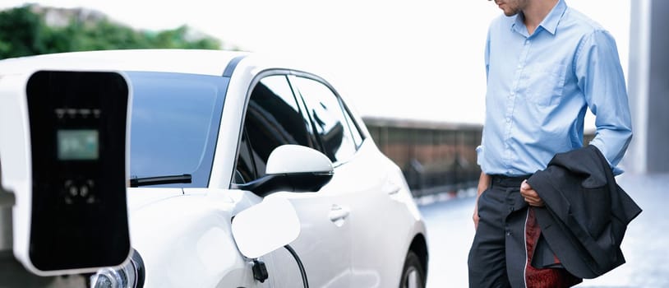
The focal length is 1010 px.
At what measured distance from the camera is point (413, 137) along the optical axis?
61.9 ft

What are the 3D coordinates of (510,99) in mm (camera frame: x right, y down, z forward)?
(657, -167, 3768)

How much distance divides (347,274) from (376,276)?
459 mm

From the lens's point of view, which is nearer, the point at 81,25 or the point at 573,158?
the point at 573,158

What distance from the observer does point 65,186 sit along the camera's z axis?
150 cm

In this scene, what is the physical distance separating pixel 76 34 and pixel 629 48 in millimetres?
40093

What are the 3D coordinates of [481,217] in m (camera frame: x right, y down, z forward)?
(0.56, 0.28, 3.85)

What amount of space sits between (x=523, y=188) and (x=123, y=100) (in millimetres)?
2222

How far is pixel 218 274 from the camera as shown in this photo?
3049 mm

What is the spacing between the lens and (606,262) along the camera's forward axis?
3432 millimetres

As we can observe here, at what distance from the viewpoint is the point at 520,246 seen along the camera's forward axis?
11.9 ft

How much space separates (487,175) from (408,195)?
67.6 inches

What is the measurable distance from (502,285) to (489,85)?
2.54 feet

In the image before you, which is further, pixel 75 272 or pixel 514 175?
pixel 514 175

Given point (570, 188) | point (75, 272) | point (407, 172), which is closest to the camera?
point (75, 272)

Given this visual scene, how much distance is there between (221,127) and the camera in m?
3.76

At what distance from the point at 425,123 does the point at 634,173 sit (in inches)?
567

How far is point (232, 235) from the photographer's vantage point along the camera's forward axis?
3270 mm

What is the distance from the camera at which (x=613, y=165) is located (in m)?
3.53

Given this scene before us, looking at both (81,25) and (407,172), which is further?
(81,25)

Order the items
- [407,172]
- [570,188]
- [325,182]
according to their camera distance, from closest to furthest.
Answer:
[570,188] → [325,182] → [407,172]

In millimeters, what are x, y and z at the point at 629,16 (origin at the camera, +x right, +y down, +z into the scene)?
(9310, -4027, 31875)

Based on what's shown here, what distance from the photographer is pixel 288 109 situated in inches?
174
